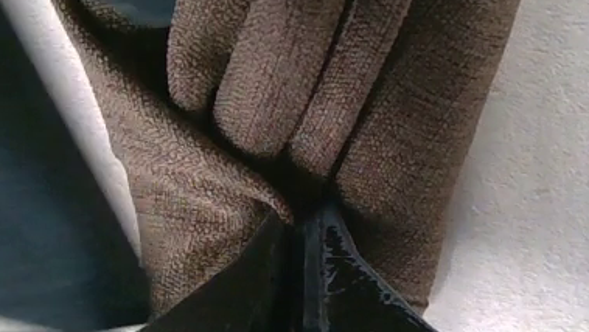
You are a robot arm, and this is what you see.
The distance between the lens and point [487, 31] is 12 centimeters.
Measured point to point, point [288, 70] and point [131, 38] are 3 centimeters apart.
Point [288, 70] sits 12 centimeters from the camera.
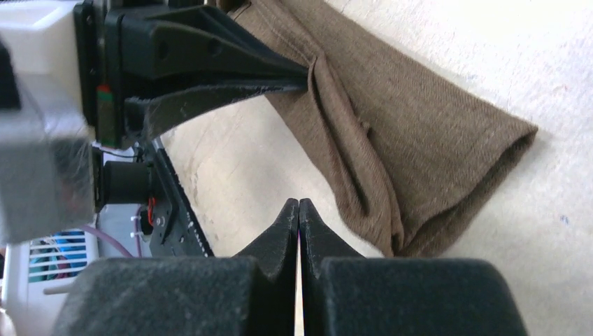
The distance between the lens and point [189, 127] is 39 centimeters.
Measured point to point, point [395, 166] and point [475, 241] are 5 centimeters apart.
Point [97, 308] sits 3 centimeters from the camera.
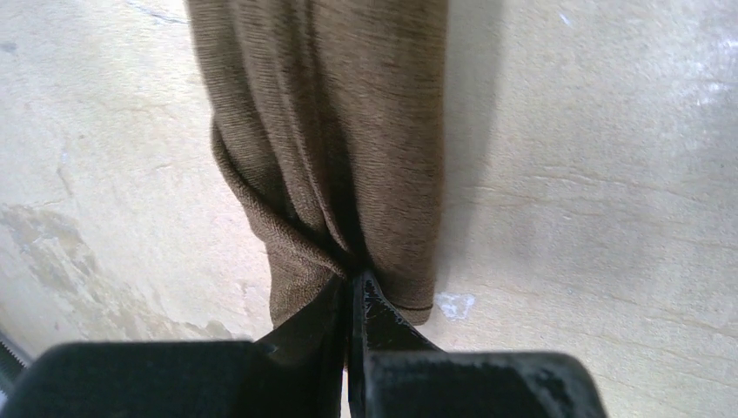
The distance between the lens and point [689, 268] is 12 centimeters.
Measured point to point, point [284, 118] and point [689, 268] are 14 centimeters apart.
Point [325, 291] sits 12 centimeters from the camera.
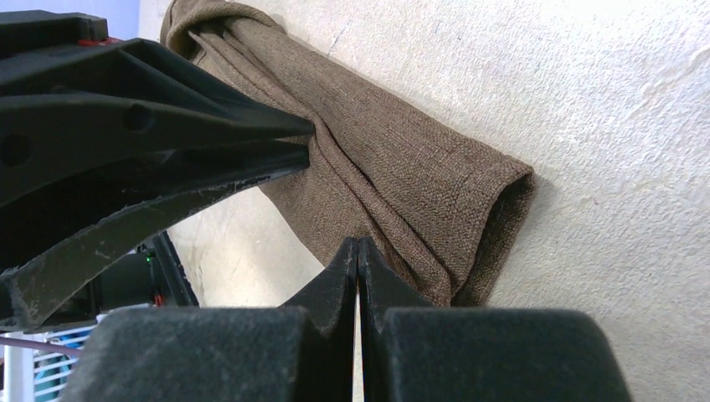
The distance between the lens and point [235, 164] is 15 centimeters.
Measured point to point, point [84, 162] and point [307, 177] are 9 centimeters apart.
Point [234, 121] sits 14 centimeters from the camera.
